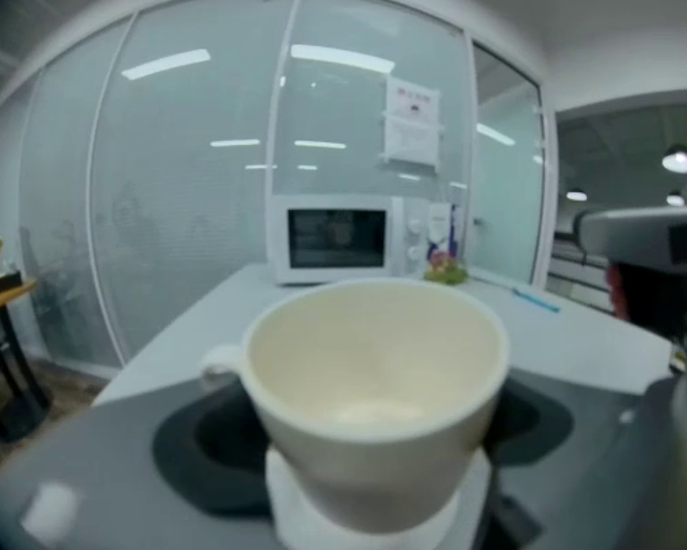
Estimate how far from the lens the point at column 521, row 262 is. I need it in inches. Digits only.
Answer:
54
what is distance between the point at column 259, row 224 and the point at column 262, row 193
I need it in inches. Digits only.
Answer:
5
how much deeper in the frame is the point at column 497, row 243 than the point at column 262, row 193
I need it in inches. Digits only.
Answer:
26
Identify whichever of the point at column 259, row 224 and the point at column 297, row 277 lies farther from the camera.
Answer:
point at column 259, row 224
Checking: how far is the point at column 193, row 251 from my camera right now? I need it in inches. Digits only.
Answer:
33
